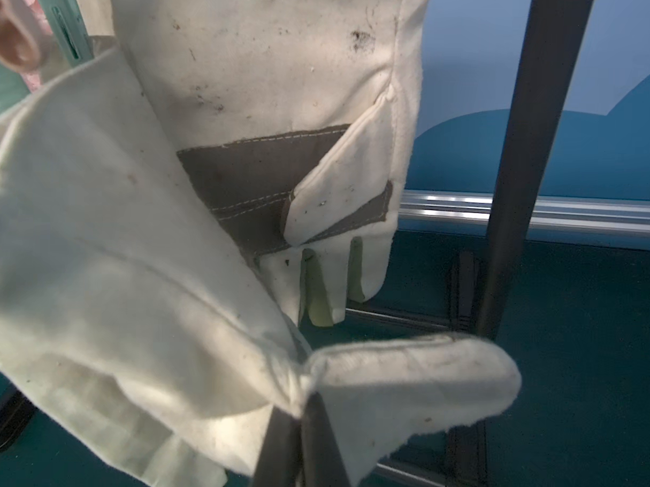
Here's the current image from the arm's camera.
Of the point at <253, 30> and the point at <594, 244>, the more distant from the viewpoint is the point at <594, 244>.
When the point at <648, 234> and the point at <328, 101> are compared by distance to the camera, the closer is the point at <328, 101>.
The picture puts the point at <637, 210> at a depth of 18.5 inches.
